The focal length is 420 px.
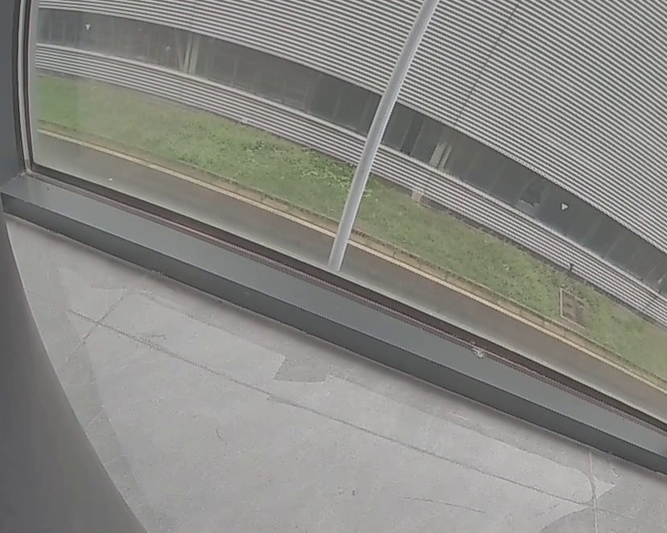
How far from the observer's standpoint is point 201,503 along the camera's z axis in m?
0.42

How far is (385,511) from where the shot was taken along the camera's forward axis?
0.43 m

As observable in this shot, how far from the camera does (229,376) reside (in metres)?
0.55

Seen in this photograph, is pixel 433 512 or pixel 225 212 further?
pixel 225 212

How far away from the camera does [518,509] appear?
44.2 cm

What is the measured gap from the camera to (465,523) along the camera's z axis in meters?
0.42

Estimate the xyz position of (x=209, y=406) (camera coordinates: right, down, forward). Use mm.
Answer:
(-158, 160, 512)

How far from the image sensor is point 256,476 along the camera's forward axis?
0.45 meters

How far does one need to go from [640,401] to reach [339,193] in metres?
0.61

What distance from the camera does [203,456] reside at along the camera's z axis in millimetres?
460

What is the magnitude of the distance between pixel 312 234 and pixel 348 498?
38.5 cm

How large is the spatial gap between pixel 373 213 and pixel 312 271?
12.9cm

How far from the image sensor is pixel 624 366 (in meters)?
0.56

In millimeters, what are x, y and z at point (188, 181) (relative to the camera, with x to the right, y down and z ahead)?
(-231, -139, 709)

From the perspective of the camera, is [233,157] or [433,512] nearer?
[433,512]

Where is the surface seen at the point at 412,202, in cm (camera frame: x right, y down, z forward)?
(11.0, -9.5, 62.9)

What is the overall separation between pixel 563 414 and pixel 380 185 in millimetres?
451

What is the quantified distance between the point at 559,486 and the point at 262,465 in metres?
0.41

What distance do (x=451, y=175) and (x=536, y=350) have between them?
30.6cm

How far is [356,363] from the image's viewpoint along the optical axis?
1.968 feet

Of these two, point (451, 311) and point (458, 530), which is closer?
point (458, 530)
